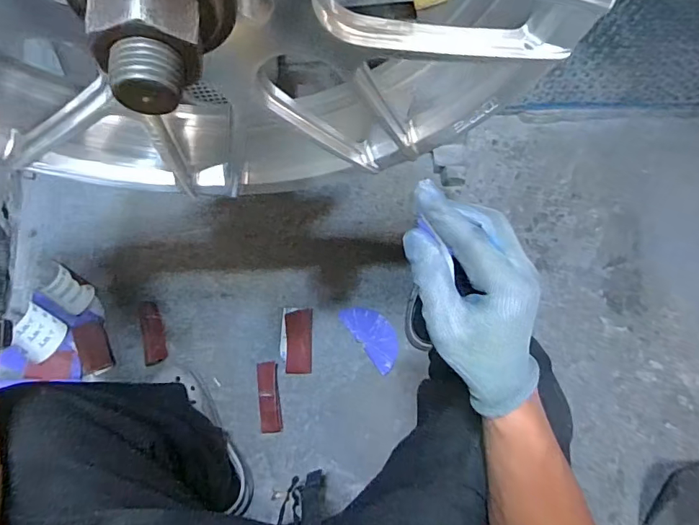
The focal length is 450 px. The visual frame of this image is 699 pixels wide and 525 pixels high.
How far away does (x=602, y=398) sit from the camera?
2.829 feet

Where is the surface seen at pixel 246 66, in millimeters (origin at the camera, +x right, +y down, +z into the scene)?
(-77, -147, 339)

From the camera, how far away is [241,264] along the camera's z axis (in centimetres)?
90.5

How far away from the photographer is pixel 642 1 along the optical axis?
1089 millimetres

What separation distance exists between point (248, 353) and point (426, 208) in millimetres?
621

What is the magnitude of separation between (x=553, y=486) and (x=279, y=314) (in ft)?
1.973

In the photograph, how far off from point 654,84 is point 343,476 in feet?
3.509

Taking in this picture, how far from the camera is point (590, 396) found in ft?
2.830

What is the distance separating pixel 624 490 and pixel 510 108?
2.625 feet

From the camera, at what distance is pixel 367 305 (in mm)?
888

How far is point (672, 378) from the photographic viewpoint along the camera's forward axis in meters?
0.873

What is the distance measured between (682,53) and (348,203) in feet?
2.783

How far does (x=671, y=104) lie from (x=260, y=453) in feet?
3.726

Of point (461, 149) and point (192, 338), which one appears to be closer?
point (192, 338)

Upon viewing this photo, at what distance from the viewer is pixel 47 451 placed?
38.7cm

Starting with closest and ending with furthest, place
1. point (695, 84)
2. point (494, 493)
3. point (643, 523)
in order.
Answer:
1. point (494, 493)
2. point (643, 523)
3. point (695, 84)

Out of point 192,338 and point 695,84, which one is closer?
point 192,338

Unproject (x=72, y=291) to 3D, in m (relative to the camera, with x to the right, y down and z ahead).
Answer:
(-0.520, 0.055, 0.847)

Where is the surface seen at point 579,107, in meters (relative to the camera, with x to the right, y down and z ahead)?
(0.511, -0.343, 1.002)

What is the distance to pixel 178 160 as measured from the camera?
1.509 ft

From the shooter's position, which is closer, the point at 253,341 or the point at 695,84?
the point at 253,341

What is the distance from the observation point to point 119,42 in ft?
0.751

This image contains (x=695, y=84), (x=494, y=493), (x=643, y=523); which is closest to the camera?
(x=494, y=493)
